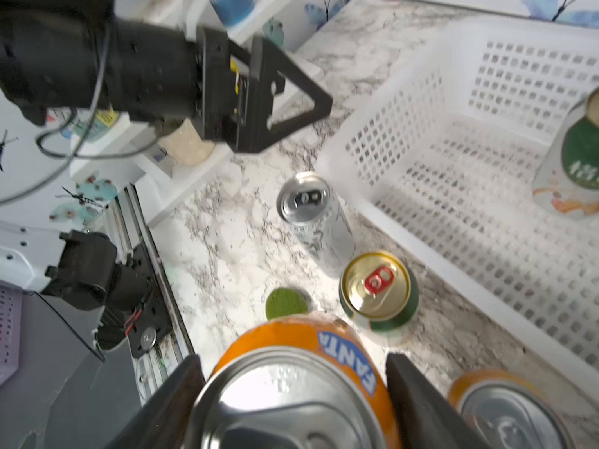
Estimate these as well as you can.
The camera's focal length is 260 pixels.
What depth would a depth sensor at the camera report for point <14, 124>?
45.2 cm.
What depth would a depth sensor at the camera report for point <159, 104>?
16.7 cm.
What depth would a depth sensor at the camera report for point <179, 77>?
16.3 cm.
